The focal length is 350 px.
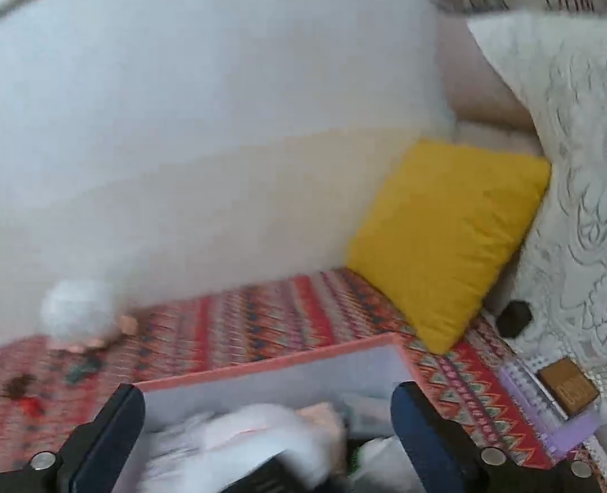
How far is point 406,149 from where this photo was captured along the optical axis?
75.1 centimetres

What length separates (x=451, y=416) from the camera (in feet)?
1.267

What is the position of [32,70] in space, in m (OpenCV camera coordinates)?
(-0.550, -0.402, 0.498)

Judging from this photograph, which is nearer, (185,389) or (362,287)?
(185,389)

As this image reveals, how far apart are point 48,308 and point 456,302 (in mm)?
730

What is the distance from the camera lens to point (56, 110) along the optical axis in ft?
1.797

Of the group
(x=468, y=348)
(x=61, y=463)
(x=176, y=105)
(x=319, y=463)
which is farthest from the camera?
(x=176, y=105)

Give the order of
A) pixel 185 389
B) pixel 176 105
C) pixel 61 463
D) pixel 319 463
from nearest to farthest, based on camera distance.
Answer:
pixel 61 463 < pixel 319 463 < pixel 185 389 < pixel 176 105

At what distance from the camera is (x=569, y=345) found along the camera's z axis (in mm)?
402

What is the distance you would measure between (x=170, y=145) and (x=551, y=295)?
731 millimetres

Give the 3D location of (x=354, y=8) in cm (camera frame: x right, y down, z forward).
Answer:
(12.0, -51.6, 61.7)

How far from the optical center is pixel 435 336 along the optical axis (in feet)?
1.665

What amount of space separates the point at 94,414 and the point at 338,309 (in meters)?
0.458

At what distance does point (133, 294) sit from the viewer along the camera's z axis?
722mm

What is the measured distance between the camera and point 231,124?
0.654 meters

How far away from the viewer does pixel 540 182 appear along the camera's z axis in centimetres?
44.8

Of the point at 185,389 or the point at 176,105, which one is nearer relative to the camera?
the point at 185,389

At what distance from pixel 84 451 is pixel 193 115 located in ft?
2.179

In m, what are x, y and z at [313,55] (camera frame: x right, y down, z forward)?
(0.028, -0.394, 0.639)

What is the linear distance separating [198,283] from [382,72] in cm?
62.2

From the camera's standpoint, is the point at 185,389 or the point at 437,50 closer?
the point at 185,389

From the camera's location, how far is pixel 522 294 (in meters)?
0.506

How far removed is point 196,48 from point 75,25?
279 millimetres
